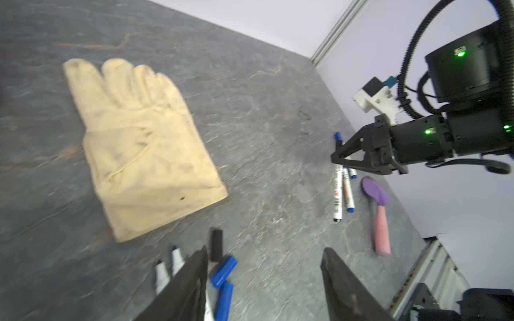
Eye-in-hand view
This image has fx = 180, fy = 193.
The left/right gap between the gripper fingers and the cream glove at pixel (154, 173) measures 13.3 cm left.
Ignoring sideways offset, the cream glove is ahead of the fingertips along the approach axis by 13.8 cm.
